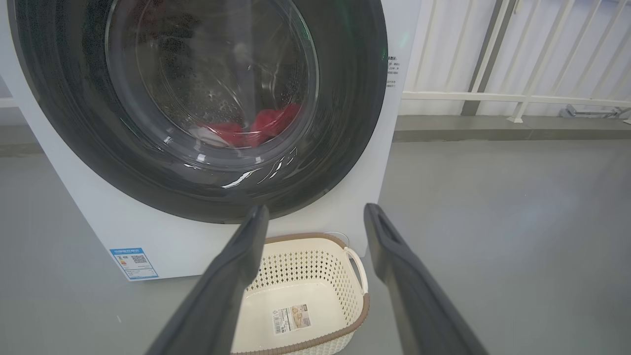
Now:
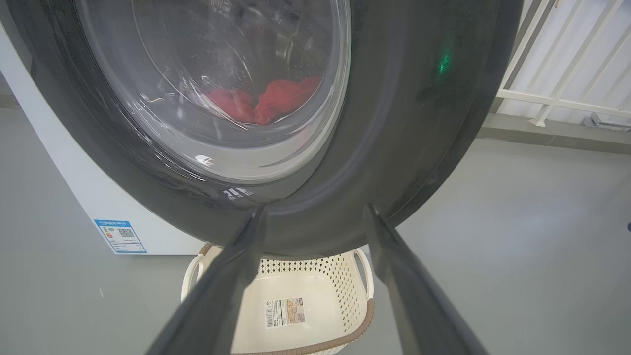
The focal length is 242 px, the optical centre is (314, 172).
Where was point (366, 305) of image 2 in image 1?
[362, 300]
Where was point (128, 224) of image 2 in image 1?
[141, 250]
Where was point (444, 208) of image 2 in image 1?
[434, 209]
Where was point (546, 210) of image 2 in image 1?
[530, 200]
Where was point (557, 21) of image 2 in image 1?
[518, 26]
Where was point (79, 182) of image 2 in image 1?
[96, 215]
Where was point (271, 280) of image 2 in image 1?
[276, 291]
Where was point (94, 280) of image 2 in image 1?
[111, 307]
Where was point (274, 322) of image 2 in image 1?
[282, 329]
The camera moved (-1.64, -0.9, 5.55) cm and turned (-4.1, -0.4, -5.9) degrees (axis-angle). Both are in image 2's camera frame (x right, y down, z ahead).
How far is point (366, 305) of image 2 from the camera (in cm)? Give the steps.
In image 1: (362, 300)
Lens distortion: small
Corrected for the turn = (362, 300) rotated by (4.1, 0.4, 5.9) degrees = (350, 283)
Parallax in y = 283 - 305 = -22 px
Pixels from centre = 283 - 172 = 111 px
Depth = (focal length * move down - pixels from centre * move ahead) / parallax = (242 * (-0.9) - 111 * 5.55) / (-22) = (-217.8 - 616.05) / (-22) = -833.85 / (-22) = 37.9 cm
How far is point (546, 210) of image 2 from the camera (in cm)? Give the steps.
In image 1: (530, 200)
Lens distortion: too large to triangulate
Estimated depth ≈ 80.6 cm
